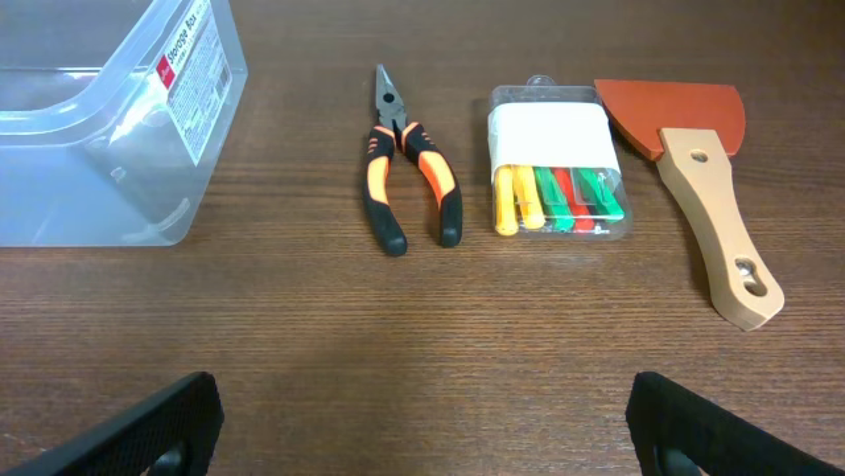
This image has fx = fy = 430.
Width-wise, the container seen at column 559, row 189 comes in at 7 cm.
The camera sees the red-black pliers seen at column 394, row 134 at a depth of 28 cm.
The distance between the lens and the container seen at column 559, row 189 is 23 cm.
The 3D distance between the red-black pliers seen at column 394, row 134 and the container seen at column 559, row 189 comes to 11 cm.
